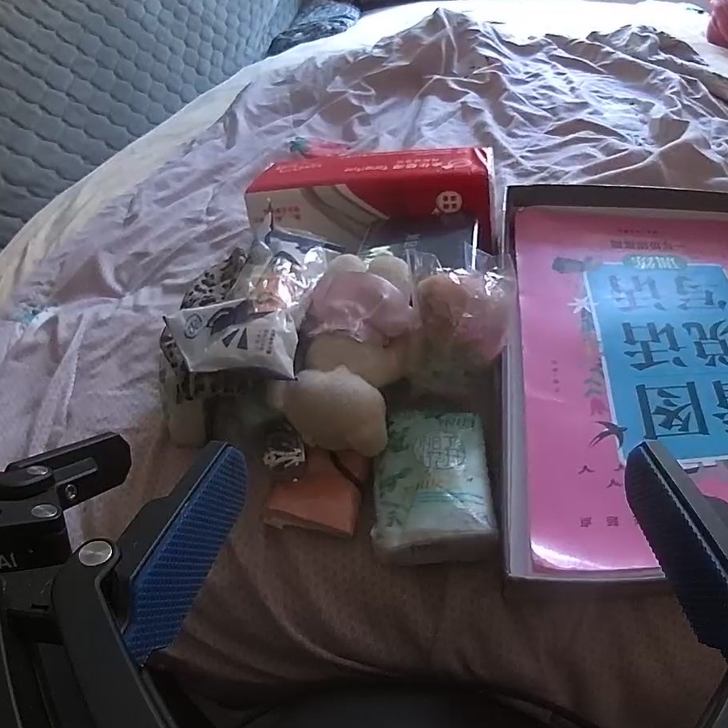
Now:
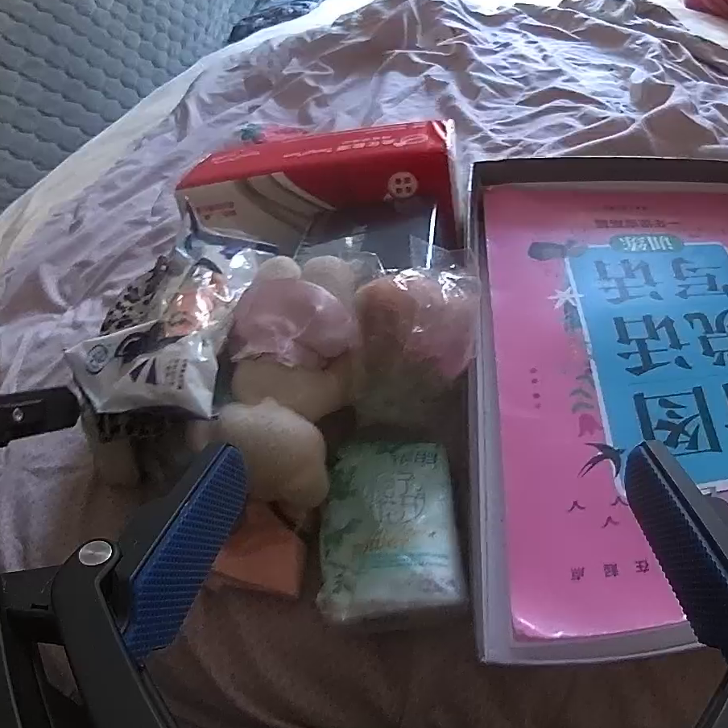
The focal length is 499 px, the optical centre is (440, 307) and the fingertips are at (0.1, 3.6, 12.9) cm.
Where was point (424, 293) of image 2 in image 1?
[473, 287]
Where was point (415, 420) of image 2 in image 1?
[459, 392]
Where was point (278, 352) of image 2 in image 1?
[350, 329]
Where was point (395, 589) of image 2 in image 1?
[440, 520]
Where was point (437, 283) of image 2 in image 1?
[483, 281]
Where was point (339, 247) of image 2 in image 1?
[398, 249]
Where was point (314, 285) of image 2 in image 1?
[380, 278]
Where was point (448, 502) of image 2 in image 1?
[483, 458]
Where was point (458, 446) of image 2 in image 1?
[491, 416]
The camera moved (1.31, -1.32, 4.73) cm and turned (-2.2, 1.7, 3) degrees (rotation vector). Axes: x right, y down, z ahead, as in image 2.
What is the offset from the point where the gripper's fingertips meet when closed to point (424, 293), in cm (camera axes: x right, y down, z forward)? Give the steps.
Match in image 1: (473, 287)
Lens distortion: small
With the camera's turn undone = (473, 287) rotated by (2.2, -1.7, -3) degrees = (457, 267)
Disparity in x = 457 - 424 = 33 px
Pixels from centre = 457 - 440 = 17 px
Depth = (focal length * move right - pixels from centre * move ahead) / disparity = (499 * 1.31 - 17 * 4.73) / 33 = (653.69 - 80.41) / 33 = 573.28 / 33 = 17.4 cm
Right of the camera = (x - centre x) * depth / focal length = (424 - 440) * 17.4 / 499 = -0.6 cm
Down from the camera = (y - centre y) * depth / focal length = (293 - 307) * 17.4 / 499 = -0.5 cm
From the fingertips = (right, down, depth) - fingertips = (-0.6, -0.5, 17.4) - (0.1, 3.6, 12.9) = (-0.7, -4.1, 4.5) cm
Between the fingers? no
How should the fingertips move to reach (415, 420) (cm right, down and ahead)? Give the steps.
Match in image 1: (459, 392)
Lens distortion: small
With the camera's turn undone = (459, 392) rotated by (2.2, -1.7, -3) degrees = (448, 372)
Disparity in y = 372 - 420 = -48 px
Pixels from centre = 372 - 307 = 65 px
Depth = (focal length * move down - pixels from centre * move ahead) / disparity = (499 * (-1.32) - 65 * 4.73) / (-48) = (-658.68 - 307.45) / (-48) = -966.13 / (-48) = 20.1 cm
Right of the camera = (x - centre x) * depth / focal length = (415 - 440) * 20.1 / 499 = -1.0 cm
Down from the camera = (y - centre y) * depth / focal length = (420 - 307) * 20.1 / 499 = 4.6 cm
From the fingertips = (right, down, depth) - fingertips = (-1.0, 4.6, 20.1) - (0.1, 3.6, 12.9) = (-1.1, 1.0, 7.2) cm
Between the fingers? no
